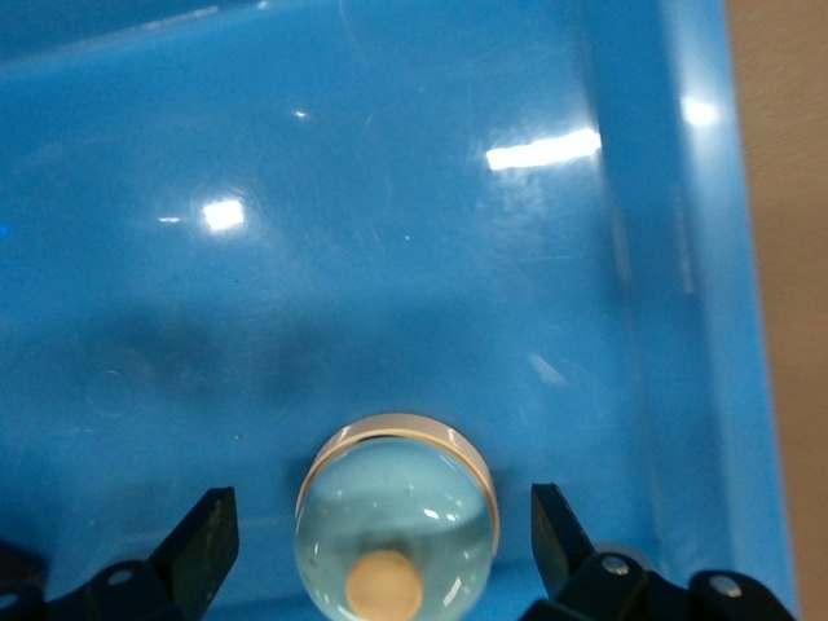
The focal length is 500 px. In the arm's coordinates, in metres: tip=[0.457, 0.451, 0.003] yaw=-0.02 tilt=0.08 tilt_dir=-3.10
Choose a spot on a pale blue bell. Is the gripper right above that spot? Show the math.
Pale blue bell: pixel (395, 518)
Spot straight below the gripper: (383, 494)
Error right in the image ~ 0.007 m
Error up in the image ~ 0.007 m (as if seen from straight overhead; perspective puts the point's pixel below the landing spot)
Image right, in the arm's axes = (cos(yaw), sin(yaw)) = (cos(-0.02), sin(-0.02)) = (1.000, -0.020)
Image up, in the arm's axes = (-sin(yaw), cos(yaw)) = (0.020, 1.000)
Move = error right * image right + error up * image up = 0.007 * (1.000, -0.020) + 0.007 * (0.020, 1.000) = (0.007, 0.007) m
New position = tip + move = (0.457, 0.451) + (0.007, 0.007) = (0.464, 0.458) m
Length of the move = sqrt(0.007**2 + 0.007**2) = 0.010 m
Lined up (within 0.02 m)? 0.010 < 0.02, so yes
